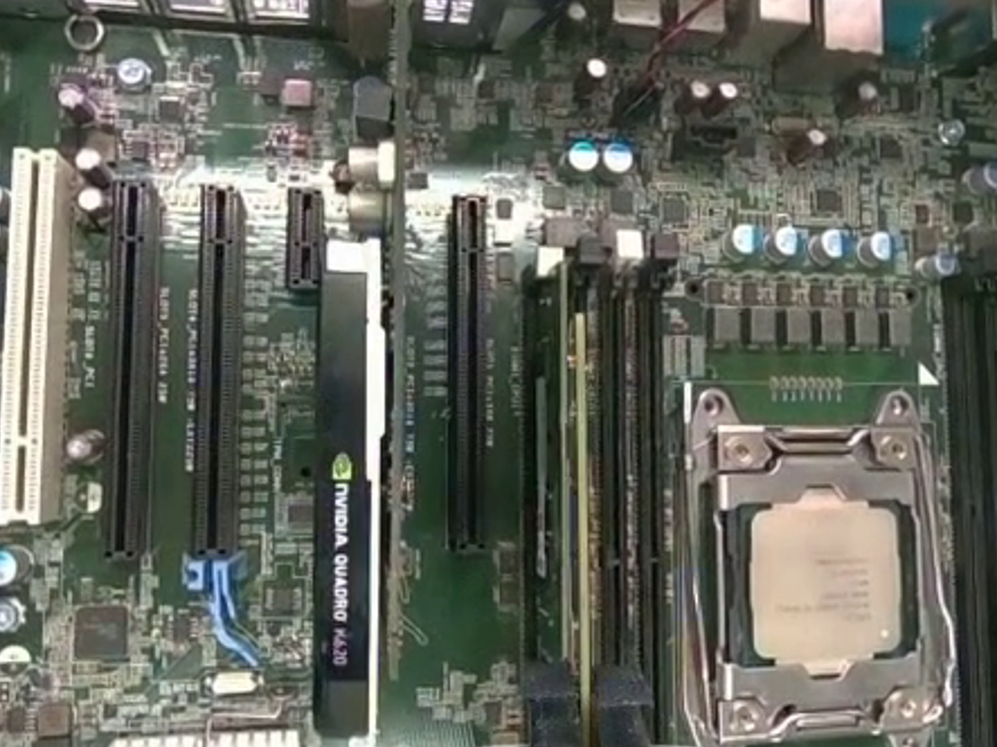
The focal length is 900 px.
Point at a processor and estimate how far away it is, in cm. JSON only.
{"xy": [822, 577], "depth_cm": 23.7}
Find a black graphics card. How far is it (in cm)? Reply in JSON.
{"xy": [345, 489], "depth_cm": 15.6}
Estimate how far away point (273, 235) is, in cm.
22.5
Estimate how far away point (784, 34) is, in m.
0.235
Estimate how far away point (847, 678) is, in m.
0.237
